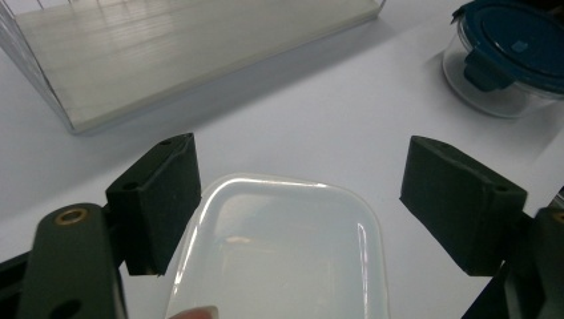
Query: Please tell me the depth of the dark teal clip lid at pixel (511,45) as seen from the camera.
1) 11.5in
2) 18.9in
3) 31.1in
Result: 1
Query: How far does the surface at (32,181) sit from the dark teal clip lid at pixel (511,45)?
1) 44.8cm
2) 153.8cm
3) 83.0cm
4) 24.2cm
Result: 1
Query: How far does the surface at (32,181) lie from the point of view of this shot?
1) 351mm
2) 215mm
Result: 2
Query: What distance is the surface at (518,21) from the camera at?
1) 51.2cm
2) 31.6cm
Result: 2
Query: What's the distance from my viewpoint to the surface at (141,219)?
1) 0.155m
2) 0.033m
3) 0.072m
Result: 3
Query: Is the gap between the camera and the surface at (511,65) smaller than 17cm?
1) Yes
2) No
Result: 2
